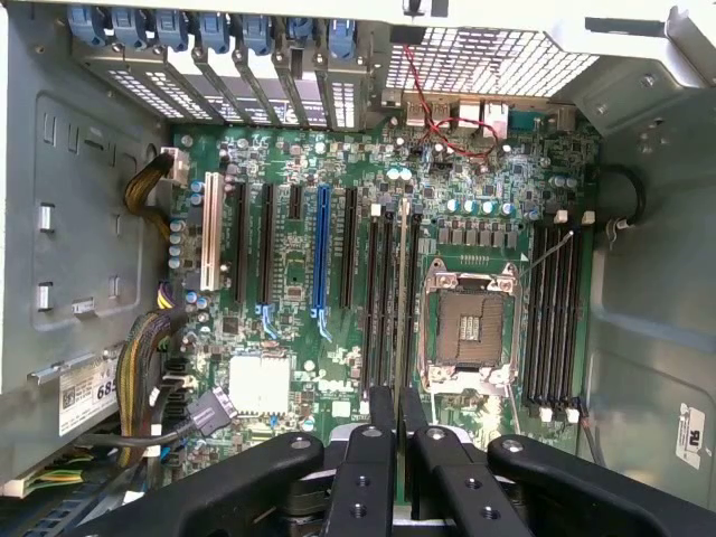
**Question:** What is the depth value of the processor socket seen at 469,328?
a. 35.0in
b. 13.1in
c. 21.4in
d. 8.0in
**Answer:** b. 13.1in

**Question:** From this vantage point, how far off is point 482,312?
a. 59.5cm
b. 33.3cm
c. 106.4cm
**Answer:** b. 33.3cm

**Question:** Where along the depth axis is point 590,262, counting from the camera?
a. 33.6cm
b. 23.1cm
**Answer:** a. 33.6cm

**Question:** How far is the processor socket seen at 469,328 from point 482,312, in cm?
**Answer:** 1.6cm

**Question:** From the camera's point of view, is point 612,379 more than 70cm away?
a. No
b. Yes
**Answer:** a. No

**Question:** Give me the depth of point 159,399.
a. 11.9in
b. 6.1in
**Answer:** a. 11.9in

